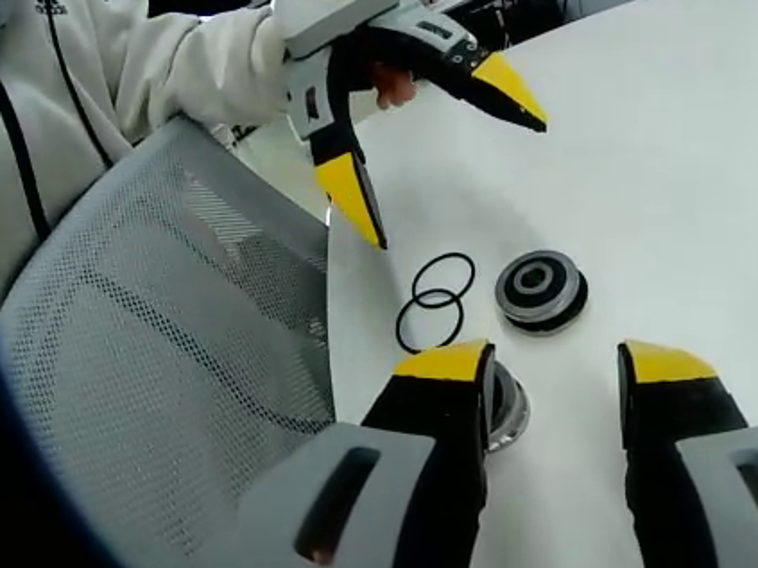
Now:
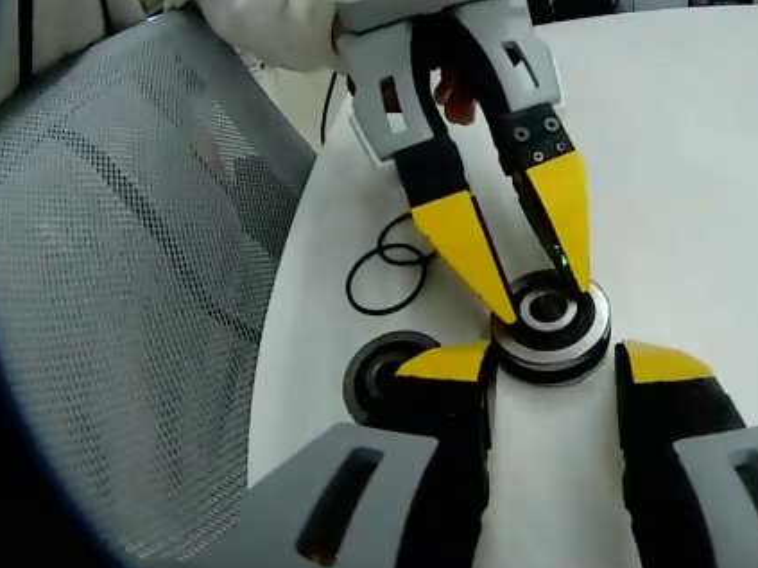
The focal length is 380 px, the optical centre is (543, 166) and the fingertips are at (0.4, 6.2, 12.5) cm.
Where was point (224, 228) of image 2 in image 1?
[248, 325]
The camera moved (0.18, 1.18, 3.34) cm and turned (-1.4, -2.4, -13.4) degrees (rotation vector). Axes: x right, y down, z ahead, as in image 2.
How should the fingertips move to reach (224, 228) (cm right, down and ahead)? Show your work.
Match in image 1: (248, 325)
Lens distortion: too large to triangulate
Depth ≈ 18.9 cm
Right of the camera ≈ -21.7 cm
Down from the camera ≈ 4.2 cm
Offset = (right, down, depth) - fingertips = (-21.7, 4.2, 18.9) - (0.4, 6.2, 12.5) = (-22.1, -2.0, 6.4) cm
Between the fingers? no
